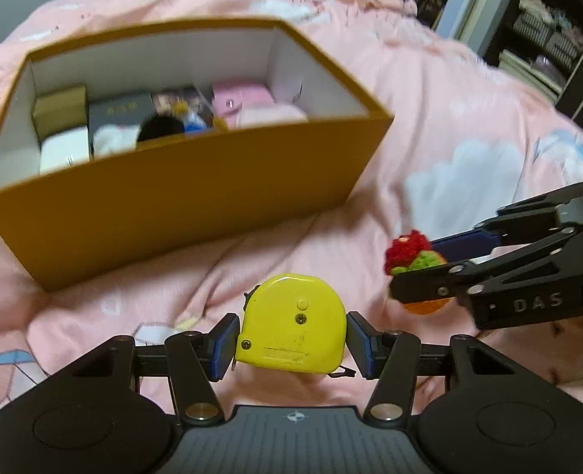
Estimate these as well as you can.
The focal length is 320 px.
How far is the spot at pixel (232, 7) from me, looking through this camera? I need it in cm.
About 46.8 cm.

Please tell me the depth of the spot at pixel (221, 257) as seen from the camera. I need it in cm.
Approximately 22.7 cm.

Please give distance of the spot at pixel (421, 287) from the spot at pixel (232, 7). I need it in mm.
They're about 584 mm apart.

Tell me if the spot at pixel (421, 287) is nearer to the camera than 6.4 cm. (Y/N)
N

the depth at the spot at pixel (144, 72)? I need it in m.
Approximately 0.266 m.

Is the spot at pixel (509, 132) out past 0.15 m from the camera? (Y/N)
Y

